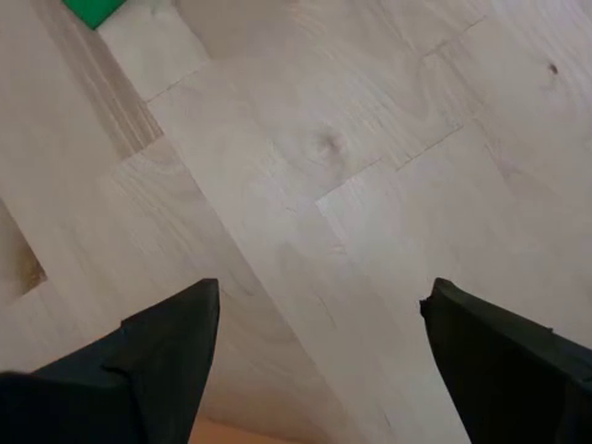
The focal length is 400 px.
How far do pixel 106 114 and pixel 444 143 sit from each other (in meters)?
0.187

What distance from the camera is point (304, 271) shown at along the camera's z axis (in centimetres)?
21.3

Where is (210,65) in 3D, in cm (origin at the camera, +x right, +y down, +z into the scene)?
(-4.8, -8.7, 22.2)

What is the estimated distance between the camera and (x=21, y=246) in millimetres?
213

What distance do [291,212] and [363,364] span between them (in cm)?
8.8

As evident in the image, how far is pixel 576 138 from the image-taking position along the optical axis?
0.720ft

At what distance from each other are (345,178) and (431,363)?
4.22 inches

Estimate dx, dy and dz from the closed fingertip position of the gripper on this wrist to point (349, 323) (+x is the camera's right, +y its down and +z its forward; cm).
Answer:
(2.0, 3.4, 10.1)

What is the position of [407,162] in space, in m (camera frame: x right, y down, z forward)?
(0.061, -0.032, 0.218)

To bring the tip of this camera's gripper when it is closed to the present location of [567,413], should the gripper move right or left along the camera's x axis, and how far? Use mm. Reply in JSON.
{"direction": "right", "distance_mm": 33}

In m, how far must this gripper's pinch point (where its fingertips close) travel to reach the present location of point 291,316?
0.107

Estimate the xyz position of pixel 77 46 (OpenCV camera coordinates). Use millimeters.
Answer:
(-124, -99, 222)

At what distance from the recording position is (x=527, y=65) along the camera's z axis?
0.223 meters

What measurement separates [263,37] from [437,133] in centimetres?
11.0

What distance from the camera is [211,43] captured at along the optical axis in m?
0.223

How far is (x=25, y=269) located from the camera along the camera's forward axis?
212 millimetres

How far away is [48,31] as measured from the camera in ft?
0.730

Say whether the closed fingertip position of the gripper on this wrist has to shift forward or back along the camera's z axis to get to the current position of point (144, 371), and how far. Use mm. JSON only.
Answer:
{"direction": "back", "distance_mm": 49}

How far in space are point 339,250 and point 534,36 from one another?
0.534 feet

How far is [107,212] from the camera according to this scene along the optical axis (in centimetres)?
21.4

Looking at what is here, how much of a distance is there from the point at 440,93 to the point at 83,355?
0.217 m

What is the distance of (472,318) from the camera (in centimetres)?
8.4
